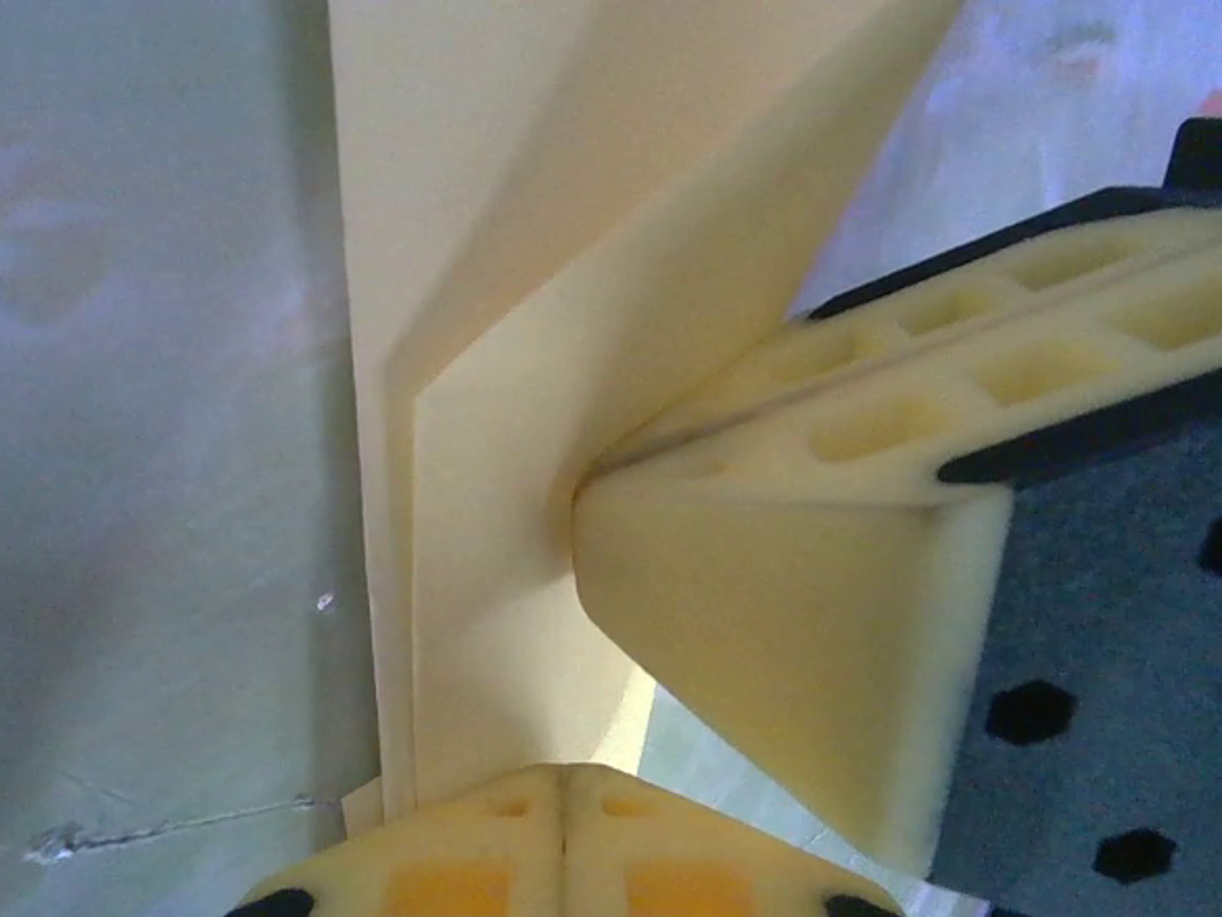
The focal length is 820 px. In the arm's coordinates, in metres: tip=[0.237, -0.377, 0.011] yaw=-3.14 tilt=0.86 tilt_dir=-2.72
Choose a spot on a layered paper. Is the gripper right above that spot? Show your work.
Layered paper: at (494, 481)
Going straight down, the gripper lands at: (563, 757)
Error right in the picture ≈ -0.014 m
Error up in the picture ≈ 0.035 m
Picture right, in the arm's axes = (cos(yaw), sin(yaw)) = (cos(-3.14), sin(-3.14)) = (-1.000, -0.002)
Picture up, in the arm's axes = (-sin(yaw), cos(yaw)) = (0.002, -1.000)
Move = error right × picture right + error up × picture up = -0.014 × (-1.000, -0.002) + 0.035 × (0.002, -1.000) = (0.014, -0.035) m
Goal = tip + move = (0.237, -0.377) + (0.014, -0.035) = (0.251, -0.412) m
Distance to move = √(0.014² + (-0.035)²) = 0.038 m
Lined up (within 0.02 m)? 0.038 ≥ 0.02, so no
